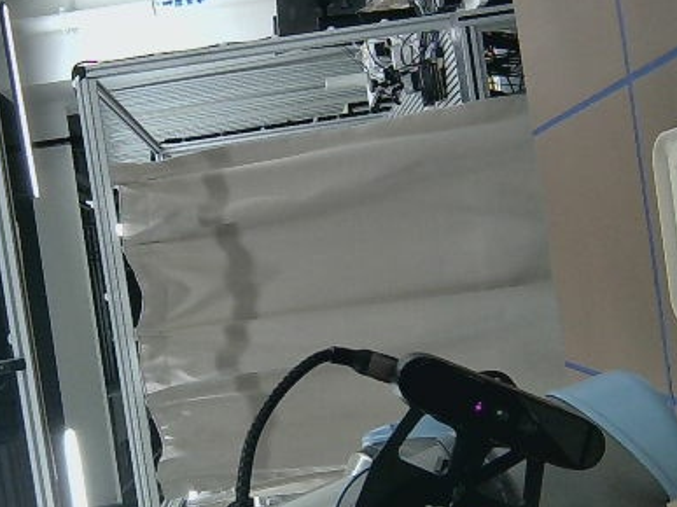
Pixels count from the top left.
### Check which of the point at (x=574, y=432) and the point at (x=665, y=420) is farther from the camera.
The point at (x=665, y=420).

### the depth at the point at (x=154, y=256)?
Roughly 198.0 cm.

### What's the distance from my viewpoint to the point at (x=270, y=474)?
Roughly 199.1 cm.

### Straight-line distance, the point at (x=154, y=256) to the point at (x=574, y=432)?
Roughly 170.7 cm.

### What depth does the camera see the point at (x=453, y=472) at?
Roughly 37.2 cm.

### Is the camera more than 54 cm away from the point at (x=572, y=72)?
Yes.

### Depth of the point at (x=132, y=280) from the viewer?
Roughly 200.5 cm.

